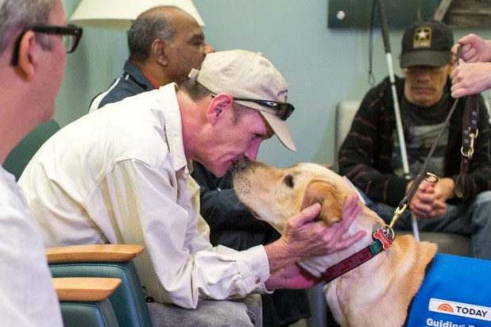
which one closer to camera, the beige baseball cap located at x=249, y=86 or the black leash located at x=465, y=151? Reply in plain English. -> The nearer to the camera, of the beige baseball cap located at x=249, y=86 and the black leash located at x=465, y=151, is the beige baseball cap.
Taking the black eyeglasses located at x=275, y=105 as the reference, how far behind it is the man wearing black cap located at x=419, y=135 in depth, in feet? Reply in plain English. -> The depth of the man wearing black cap located at x=419, y=135 exceeds that of the black eyeglasses located at x=275, y=105 by 3.1 ft.
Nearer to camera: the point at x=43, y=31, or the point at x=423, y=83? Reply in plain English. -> Looking at the point at x=43, y=31 and the point at x=423, y=83, what sits nearer the lens is the point at x=43, y=31.
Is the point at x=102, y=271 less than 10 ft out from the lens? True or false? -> True
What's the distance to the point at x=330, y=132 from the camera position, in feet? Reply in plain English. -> The camera is separated from the point at x=330, y=132 by 9.9 ft.
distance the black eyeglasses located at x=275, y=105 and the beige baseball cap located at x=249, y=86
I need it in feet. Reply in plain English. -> The estimated distance from the beige baseball cap located at x=249, y=86 to the black eyeglasses located at x=275, y=105 is 0.2 ft.
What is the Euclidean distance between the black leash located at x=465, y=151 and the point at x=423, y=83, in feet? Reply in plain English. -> The point at x=423, y=83 lies at a distance from the black leash located at x=465, y=151 of about 2.4 ft.
